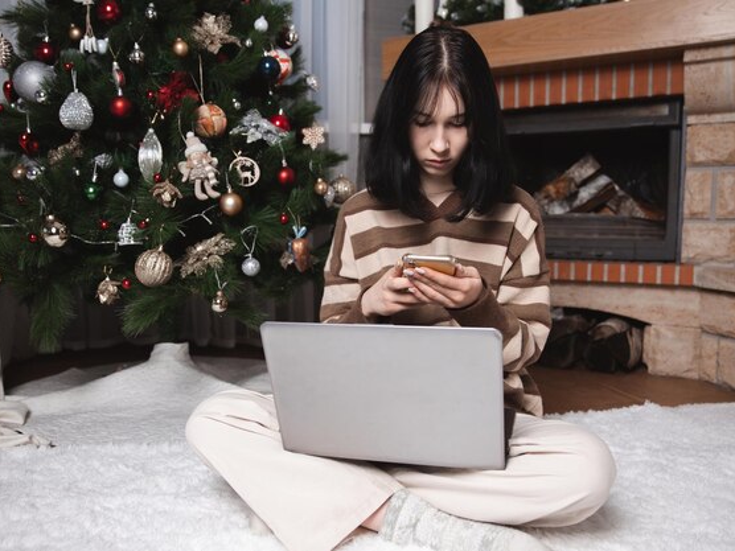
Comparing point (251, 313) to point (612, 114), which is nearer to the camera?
point (251, 313)

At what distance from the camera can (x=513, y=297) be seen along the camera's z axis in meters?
1.14

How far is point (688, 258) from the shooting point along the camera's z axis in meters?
2.03

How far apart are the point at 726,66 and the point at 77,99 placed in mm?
1567

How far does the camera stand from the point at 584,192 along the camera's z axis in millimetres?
2316

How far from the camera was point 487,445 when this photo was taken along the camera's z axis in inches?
33.6

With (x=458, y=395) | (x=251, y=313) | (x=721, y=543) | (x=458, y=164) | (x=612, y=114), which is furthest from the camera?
(x=612, y=114)

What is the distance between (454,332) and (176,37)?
3.80 feet

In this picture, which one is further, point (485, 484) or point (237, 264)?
point (237, 264)

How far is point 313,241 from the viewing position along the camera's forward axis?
2465 millimetres

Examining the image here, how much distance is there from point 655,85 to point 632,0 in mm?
232

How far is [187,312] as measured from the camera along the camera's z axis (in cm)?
251

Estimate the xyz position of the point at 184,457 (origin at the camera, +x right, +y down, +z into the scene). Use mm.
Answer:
(-328, 327, 1313)

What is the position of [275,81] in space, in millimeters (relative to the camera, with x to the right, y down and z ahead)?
(-228, -483, 1819)

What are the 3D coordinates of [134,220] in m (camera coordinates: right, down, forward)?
(-0.50, -0.12, 1.56)

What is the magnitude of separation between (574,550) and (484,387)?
0.32 meters

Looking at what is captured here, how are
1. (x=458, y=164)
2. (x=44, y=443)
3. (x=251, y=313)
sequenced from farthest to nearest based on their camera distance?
(x=251, y=313), (x=44, y=443), (x=458, y=164)

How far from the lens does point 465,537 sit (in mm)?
914

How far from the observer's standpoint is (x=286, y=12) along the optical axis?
184 centimetres

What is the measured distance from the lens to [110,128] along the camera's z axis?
1.73 meters

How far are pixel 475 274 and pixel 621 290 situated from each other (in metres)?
1.38

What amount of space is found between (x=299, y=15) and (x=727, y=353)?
166cm

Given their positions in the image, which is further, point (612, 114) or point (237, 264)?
point (612, 114)
